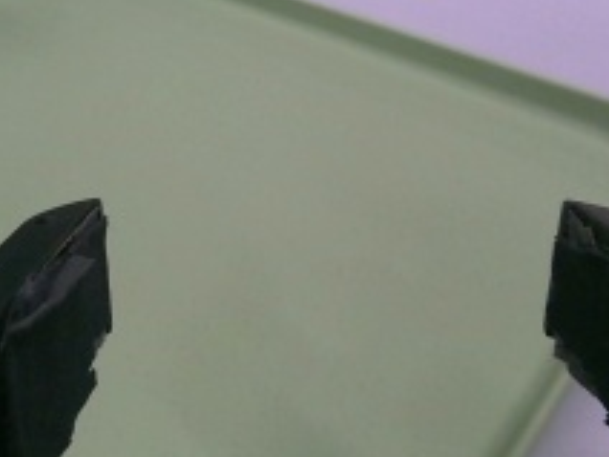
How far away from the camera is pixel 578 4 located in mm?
285

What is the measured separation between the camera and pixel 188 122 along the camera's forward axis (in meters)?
0.264

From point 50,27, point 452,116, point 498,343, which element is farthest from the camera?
point 50,27

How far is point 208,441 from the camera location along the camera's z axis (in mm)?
174

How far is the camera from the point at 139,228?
228mm

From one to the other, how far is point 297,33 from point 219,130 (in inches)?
2.77

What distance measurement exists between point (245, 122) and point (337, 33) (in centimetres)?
6.5

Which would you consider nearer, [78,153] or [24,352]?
[24,352]

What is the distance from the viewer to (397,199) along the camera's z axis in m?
0.221

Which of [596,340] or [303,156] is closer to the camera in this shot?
[596,340]

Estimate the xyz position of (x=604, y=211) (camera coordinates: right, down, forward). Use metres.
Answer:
(0.045, -0.003, 0.096)

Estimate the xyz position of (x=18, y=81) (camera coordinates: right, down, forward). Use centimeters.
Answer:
(-14.3, -7.3, 30.1)

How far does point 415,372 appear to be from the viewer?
18.0 centimetres

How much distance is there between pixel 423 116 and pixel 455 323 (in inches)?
3.63

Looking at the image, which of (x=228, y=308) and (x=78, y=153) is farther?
(x=78, y=153)

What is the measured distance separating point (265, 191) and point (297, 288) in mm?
46

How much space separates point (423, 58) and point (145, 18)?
15.2 cm

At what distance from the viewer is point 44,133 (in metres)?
0.272

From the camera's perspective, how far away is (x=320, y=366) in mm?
184

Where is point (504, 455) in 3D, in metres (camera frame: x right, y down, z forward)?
(0.050, 0.057, 0.161)

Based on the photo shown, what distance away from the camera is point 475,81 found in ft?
0.821

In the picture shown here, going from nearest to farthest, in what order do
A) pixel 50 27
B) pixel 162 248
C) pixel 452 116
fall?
1. pixel 162 248
2. pixel 452 116
3. pixel 50 27

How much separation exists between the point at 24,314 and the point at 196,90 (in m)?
0.219
